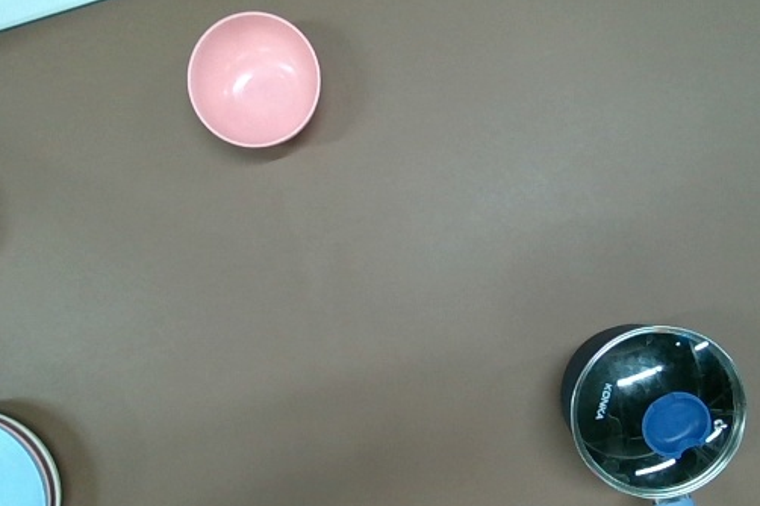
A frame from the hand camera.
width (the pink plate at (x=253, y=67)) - 0.135 m
